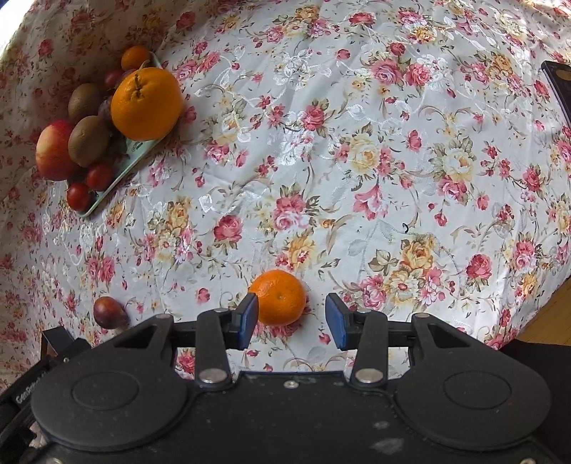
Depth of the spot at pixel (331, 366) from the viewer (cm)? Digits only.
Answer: 19.4
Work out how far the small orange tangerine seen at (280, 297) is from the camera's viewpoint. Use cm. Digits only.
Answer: 17.6
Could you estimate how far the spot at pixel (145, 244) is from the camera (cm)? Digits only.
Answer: 22.8
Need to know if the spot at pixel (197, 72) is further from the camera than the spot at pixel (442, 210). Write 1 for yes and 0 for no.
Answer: 1
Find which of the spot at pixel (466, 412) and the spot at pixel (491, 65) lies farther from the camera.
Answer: spot at pixel (491, 65)
